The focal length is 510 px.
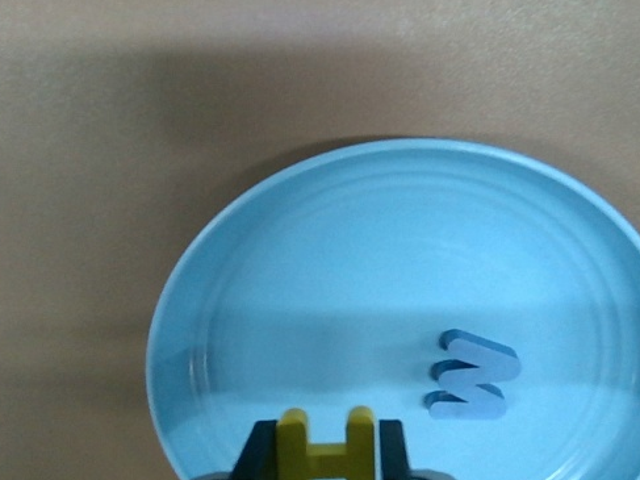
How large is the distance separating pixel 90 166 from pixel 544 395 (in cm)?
19.8

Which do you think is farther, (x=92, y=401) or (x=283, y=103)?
(x=92, y=401)

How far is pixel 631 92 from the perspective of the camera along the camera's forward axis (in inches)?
6.57

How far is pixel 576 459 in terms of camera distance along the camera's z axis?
20.1 cm

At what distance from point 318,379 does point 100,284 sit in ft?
0.31

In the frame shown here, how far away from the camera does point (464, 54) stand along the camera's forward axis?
16.9cm

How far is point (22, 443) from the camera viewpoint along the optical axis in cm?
23.9

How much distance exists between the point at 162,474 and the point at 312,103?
182mm

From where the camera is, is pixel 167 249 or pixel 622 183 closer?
pixel 622 183

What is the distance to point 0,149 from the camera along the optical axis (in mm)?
195

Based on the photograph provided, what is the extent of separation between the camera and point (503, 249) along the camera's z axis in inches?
7.13

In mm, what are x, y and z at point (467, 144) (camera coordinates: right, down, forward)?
(45, -29, 152)

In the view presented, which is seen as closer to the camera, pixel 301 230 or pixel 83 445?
pixel 301 230

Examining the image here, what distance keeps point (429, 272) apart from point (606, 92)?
8.7 cm

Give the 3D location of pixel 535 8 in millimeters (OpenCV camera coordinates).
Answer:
(70, -75, 162)

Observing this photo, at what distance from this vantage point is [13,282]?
212 mm

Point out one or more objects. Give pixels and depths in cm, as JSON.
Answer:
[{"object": "blue plate", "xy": [333, 258], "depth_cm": 18.9}]

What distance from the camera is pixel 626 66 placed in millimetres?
165
